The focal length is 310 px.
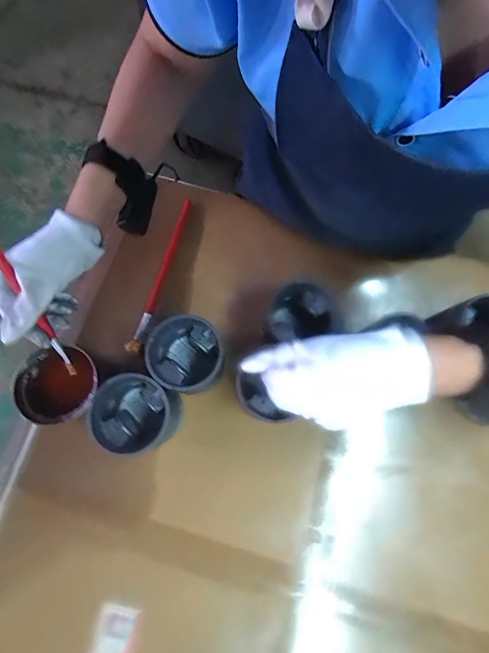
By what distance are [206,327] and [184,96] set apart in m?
0.27

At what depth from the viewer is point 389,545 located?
0.43 metres

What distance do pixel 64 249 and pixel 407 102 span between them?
0.30 meters

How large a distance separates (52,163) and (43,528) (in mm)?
2159

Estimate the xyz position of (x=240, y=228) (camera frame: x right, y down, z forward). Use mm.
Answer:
(-8, -177, 566)

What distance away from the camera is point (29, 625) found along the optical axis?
43.2 centimetres

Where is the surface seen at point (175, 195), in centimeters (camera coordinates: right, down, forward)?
(-12.8, -24.4, 58.5)

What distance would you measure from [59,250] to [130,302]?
0.24m

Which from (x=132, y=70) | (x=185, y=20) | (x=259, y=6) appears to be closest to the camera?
(x=259, y=6)

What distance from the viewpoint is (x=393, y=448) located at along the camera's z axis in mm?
451

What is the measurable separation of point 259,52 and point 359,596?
59.8 centimetres

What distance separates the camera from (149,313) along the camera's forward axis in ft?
1.58

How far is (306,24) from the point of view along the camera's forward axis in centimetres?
17.0

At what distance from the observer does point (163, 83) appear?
1.117 feet

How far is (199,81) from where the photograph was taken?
1.185 ft

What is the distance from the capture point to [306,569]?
410 mm

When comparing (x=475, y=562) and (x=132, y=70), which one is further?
(x=475, y=562)

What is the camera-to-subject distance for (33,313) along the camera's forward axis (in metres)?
0.30

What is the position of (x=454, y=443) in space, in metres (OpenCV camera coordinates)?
(0.296, 0.164, 0.444)

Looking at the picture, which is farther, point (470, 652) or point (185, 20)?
point (470, 652)

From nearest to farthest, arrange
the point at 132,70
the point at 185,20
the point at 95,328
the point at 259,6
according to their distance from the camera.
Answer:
1. the point at 259,6
2. the point at 185,20
3. the point at 132,70
4. the point at 95,328

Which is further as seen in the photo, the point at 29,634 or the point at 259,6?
the point at 29,634

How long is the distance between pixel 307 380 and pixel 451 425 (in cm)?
30.4
